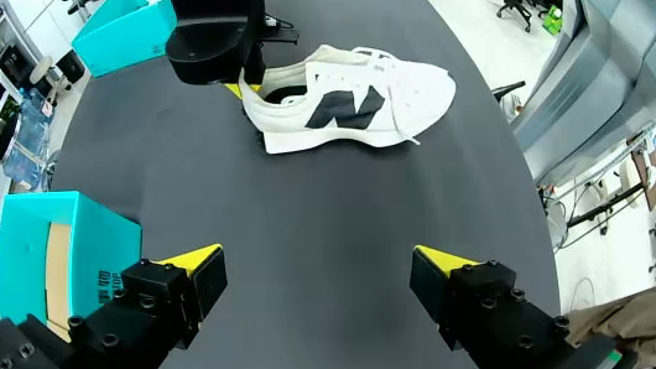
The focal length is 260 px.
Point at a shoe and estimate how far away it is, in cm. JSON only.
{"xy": [373, 98], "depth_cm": 31.0}
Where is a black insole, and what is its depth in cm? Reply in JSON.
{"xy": [285, 89], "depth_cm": 36.3}
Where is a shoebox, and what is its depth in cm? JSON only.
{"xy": [128, 32], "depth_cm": 42.6}
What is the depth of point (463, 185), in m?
0.352
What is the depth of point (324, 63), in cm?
30.6
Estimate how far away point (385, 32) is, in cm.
52.7
